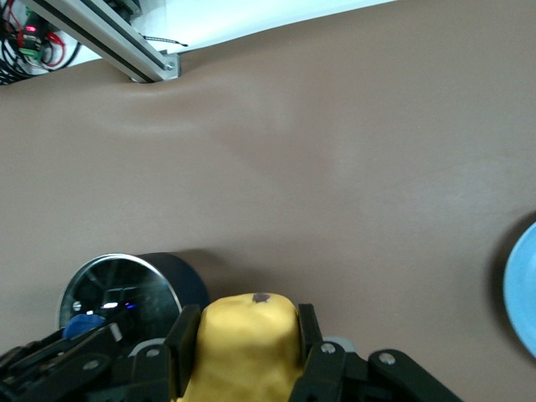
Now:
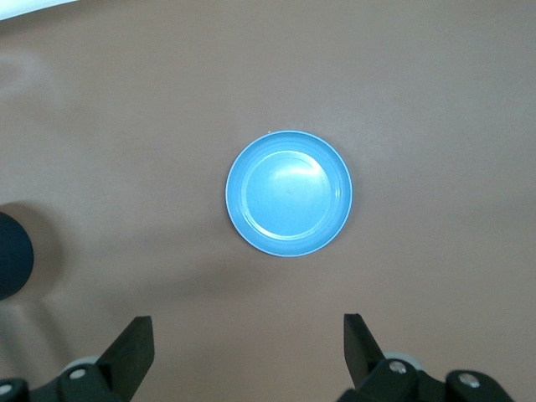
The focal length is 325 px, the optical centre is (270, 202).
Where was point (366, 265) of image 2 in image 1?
out of view
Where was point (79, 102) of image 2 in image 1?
[293, 137]
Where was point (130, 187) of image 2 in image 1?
[347, 249]
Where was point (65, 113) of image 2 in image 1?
[275, 149]
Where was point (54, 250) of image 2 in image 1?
hidden
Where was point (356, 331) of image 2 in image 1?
on the gripper
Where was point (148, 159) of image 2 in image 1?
[377, 215]
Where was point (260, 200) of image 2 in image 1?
out of view
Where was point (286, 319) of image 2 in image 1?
out of view
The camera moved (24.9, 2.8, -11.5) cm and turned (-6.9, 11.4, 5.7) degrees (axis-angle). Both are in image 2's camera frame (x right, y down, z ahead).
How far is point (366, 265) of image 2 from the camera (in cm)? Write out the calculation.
In image 1: out of view, so can't triangulate
Estimated depth ≈ 52.8 cm
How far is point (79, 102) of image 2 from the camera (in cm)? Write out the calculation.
In image 1: (293, 137)
Lens distortion: small
Corrected for the turn = (293, 137) rotated by (6.9, -11.4, -5.7) degrees = (219, 96)
Parallax in x = 219 − 79 = 140 px
Pixels from centre = 219 − 270 = -51 px
Depth = (focal length × move right − pixels from centre × move ahead) ÷ parallax = (325 × 24.9 − (-51) × (-11.5)) ÷ 140 = (8092.5 − 586.5) ÷ 140 = 7506 ÷ 140 = 53.6 cm
